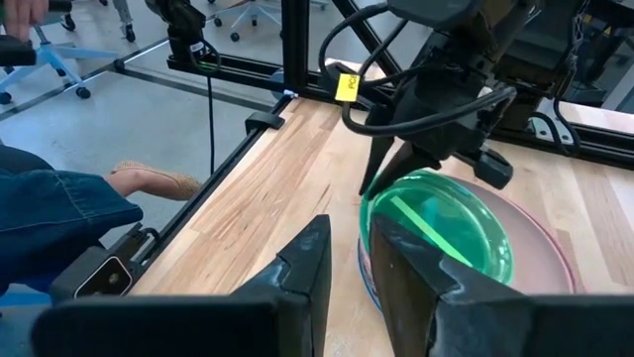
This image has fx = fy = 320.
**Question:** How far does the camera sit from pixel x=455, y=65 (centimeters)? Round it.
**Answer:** 25 centimeters.

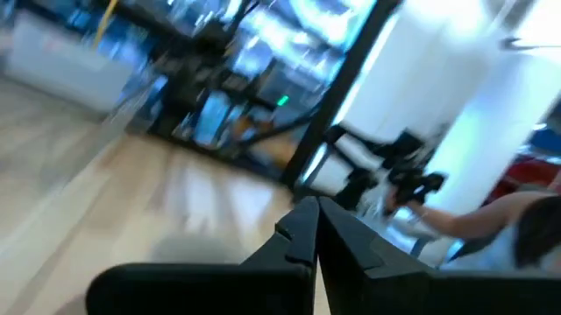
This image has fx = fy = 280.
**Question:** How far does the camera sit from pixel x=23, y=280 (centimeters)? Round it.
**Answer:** 24 centimeters.

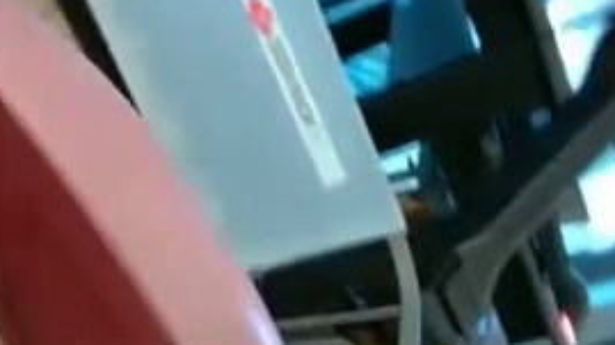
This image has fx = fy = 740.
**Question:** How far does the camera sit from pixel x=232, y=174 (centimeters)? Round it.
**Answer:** 40 centimeters.

